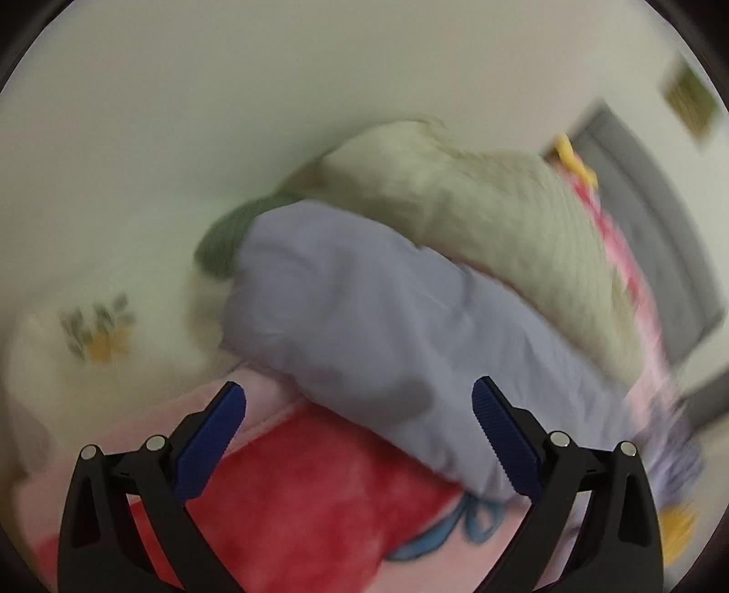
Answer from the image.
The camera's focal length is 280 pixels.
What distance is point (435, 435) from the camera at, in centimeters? About 13.1 centimeters from the camera.
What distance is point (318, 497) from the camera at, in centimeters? About 12.8 centimeters from the camera.
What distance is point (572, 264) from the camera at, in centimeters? About 23.8 centimeters from the camera.
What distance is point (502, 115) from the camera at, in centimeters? About 49.0 centimeters from the camera.
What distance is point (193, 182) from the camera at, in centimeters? About 21.8 centimeters from the camera.
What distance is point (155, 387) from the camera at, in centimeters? About 15.8 centimeters from the camera.
